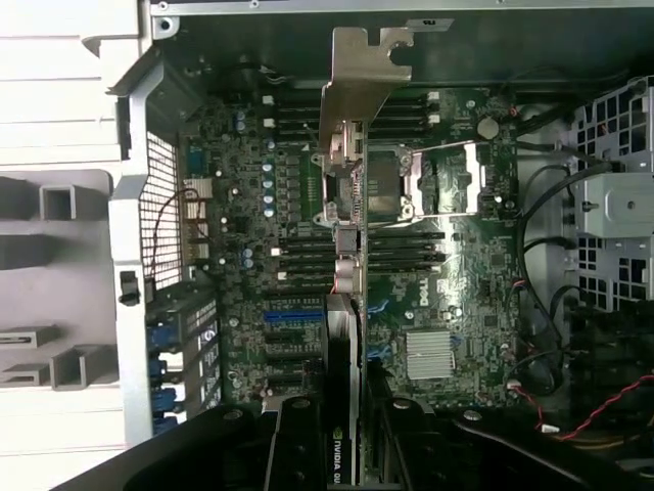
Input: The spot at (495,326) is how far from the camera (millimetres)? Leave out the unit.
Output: 382
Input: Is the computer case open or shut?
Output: The computer case is open, with its insides exposed.
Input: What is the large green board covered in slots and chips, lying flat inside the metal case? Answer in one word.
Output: Motherboard
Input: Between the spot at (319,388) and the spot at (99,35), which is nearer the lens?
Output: spot at (319,388)
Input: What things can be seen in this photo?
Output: A graphics card held by a black gripper, a green motherboard with slots and a heatsink, cables, and a metal computer case.
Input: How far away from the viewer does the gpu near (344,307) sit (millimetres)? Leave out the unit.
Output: 143
